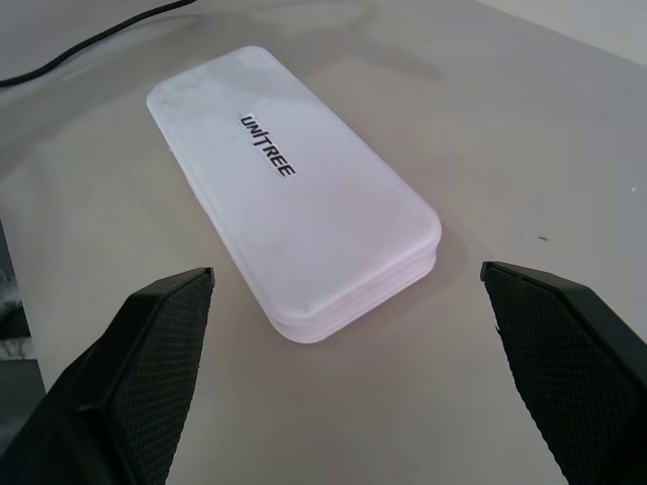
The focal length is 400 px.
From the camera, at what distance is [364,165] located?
187 mm

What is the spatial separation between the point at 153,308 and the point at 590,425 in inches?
2.97

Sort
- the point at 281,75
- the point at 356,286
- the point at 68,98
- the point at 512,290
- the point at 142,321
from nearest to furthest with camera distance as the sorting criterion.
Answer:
the point at 142,321 < the point at 512,290 < the point at 356,286 < the point at 281,75 < the point at 68,98

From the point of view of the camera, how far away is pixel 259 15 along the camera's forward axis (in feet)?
1.099

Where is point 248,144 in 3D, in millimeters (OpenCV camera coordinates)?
(-36, -51, 206)

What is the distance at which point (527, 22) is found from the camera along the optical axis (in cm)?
29.0

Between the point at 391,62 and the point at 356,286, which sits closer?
the point at 356,286

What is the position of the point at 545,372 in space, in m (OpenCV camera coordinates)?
(0.043, 0.024, 0.074)

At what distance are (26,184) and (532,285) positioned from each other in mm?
295

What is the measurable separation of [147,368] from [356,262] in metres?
0.101

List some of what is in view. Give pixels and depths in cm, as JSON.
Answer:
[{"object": "closed case", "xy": [292, 192], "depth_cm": 18.2}]

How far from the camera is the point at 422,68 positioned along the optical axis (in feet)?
0.898

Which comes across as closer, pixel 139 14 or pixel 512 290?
pixel 512 290

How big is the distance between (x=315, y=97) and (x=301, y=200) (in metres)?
0.079

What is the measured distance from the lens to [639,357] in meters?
0.059

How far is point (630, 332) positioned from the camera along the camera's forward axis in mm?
63

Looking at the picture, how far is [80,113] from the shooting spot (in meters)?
0.288

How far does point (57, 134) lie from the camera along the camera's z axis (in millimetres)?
279
